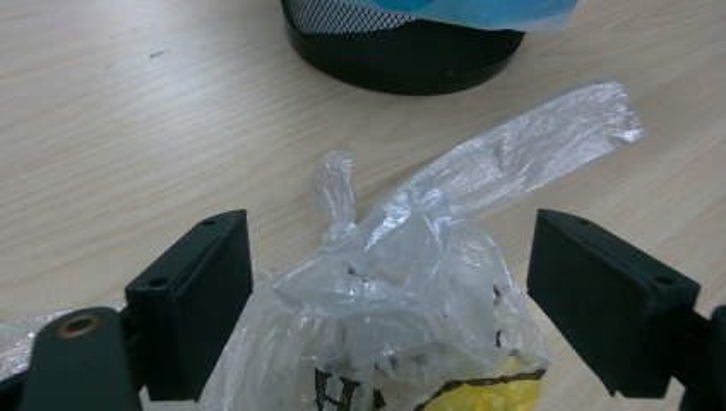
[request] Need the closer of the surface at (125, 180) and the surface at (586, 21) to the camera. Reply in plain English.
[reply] Of the surface at (125, 180) and the surface at (586, 21), the shallower in depth is the surface at (125, 180).
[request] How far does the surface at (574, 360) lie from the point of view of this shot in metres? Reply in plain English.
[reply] Looking through the camera, the surface at (574, 360) is about 0.163 meters away.
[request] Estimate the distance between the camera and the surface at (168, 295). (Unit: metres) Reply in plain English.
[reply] The z-distance from the camera to the surface at (168, 295) is 0.062 meters.
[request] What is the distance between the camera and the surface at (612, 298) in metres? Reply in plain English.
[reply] The camera sees the surface at (612, 298) at a depth of 0.070 meters.
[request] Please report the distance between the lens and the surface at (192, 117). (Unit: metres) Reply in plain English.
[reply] The estimated depth of the surface at (192, 117) from the camera is 0.232 meters.
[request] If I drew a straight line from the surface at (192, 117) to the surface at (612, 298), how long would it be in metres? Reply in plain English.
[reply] Straight-line distance, the surface at (192, 117) to the surface at (612, 298): 0.235 meters.
